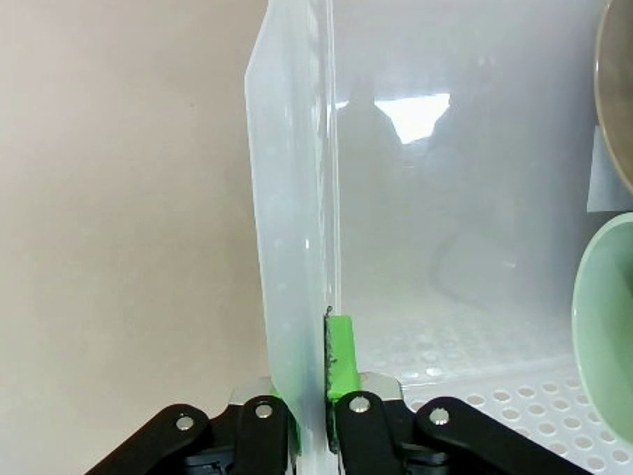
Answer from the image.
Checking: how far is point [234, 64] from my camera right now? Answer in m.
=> Maybe 0.200 m.
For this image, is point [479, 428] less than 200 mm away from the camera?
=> Yes
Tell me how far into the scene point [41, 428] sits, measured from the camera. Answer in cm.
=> Close to 29.6 cm.
